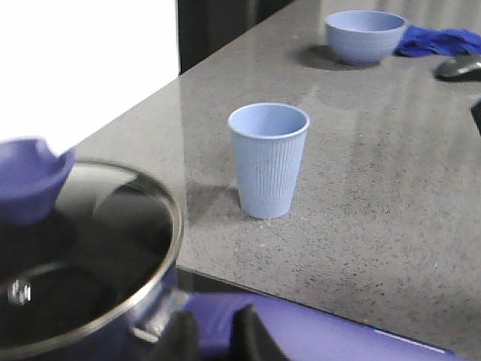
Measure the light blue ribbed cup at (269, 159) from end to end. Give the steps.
Physical span ≈ 12.5 cm
Edge pixels: (269, 103), (269, 217)
Span in pixels = 217 - 103 = 114 px
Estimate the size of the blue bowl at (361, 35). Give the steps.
Physical span ≈ 13.1 cm
Edge pixels: (327, 37), (401, 37)
Span in pixels = 401 - 327 = 74 px
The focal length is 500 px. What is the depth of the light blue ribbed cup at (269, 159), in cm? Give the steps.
Depth = focal length · physical span / span in pixels = 500 · 12.5 / 114 = 54.8 cm
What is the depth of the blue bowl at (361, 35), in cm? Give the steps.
Depth = focal length · physical span / span in pixels = 500 · 13.1 / 74 = 88.5 cm
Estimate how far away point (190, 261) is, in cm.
49.7
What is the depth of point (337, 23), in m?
0.99
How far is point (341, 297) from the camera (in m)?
0.45
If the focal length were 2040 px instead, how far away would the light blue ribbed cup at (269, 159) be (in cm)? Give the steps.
Depth = focal length · physical span / span in pixels = 2040 · 12.5 / 114 = 223.7 cm
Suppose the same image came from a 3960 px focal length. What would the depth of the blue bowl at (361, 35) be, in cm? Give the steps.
Depth = focal length · physical span / span in pixels = 3960 · 13.1 / 74 = 701.0 cm
